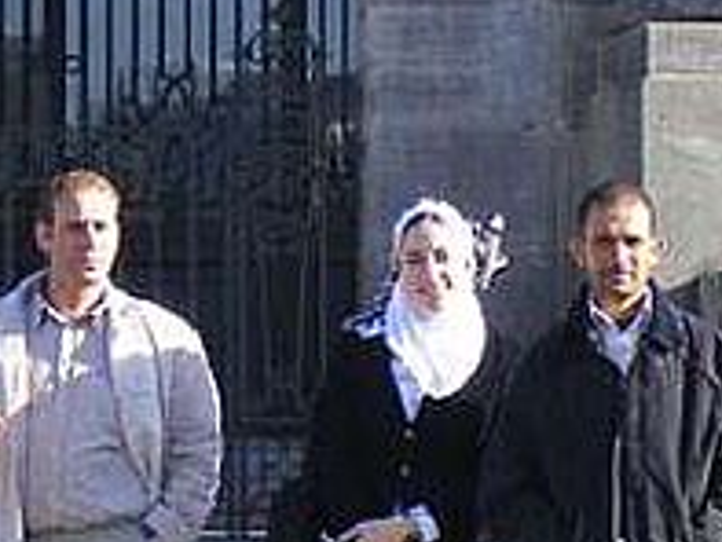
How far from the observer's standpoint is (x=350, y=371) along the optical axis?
10190 millimetres

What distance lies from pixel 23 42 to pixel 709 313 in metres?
8.39

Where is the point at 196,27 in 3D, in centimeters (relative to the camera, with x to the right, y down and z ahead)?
(-82, -122, 2431)

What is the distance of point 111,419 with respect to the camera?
10358 millimetres

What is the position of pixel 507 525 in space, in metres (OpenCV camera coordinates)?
(0.30, 0.53, 10.13)

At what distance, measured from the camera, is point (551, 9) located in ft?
61.9

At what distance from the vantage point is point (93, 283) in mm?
10371

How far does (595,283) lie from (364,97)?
884 cm

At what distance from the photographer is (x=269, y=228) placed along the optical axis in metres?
20.1

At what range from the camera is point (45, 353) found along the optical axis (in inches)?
409

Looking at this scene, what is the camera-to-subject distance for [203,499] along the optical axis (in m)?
10.4

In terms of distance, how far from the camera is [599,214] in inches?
403

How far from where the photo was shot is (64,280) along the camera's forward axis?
34.1 ft

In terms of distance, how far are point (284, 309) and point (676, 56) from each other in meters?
5.27

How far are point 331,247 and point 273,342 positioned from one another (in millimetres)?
958

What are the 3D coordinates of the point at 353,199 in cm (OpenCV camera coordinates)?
(-3, -31, 2097)

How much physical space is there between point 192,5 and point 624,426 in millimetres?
14389
